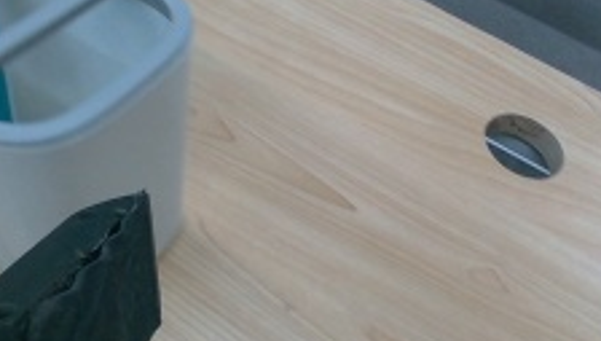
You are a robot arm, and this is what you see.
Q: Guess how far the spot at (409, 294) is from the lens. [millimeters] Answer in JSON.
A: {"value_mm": 264}
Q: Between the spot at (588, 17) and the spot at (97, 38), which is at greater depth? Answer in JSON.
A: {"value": "spot at (588, 17)"}
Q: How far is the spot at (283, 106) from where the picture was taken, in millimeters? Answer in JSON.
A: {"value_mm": 324}
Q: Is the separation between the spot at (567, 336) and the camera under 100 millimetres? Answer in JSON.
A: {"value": false}
